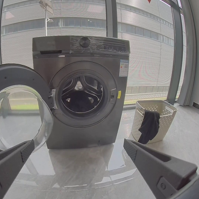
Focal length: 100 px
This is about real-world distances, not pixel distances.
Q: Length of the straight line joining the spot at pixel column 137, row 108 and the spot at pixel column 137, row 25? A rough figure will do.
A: 118 centimeters
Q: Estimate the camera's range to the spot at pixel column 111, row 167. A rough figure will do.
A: 63 centimeters
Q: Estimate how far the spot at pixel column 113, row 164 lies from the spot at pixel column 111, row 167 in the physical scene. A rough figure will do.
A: 4 centimeters
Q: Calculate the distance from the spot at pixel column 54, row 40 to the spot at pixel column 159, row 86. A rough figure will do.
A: 189 centimeters
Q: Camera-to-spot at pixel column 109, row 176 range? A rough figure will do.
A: 57 centimeters
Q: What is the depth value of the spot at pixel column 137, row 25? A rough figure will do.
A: 114 centimeters
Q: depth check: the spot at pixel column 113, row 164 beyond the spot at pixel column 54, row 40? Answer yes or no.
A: yes
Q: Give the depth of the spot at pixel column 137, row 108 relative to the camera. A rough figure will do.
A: 87 centimeters
